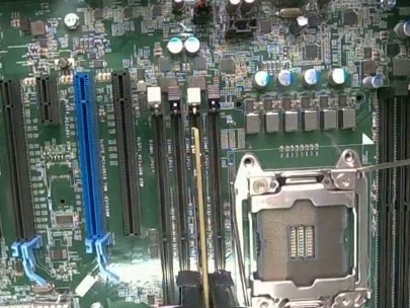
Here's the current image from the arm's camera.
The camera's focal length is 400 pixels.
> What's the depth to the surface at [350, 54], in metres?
0.23 metres
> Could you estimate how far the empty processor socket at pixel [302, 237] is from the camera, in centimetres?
23 centimetres
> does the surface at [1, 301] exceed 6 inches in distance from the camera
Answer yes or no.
Yes
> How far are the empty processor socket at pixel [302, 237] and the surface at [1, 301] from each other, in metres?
0.18 metres
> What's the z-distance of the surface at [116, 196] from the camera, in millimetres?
227 millimetres
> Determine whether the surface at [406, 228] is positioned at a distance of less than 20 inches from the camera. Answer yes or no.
Yes
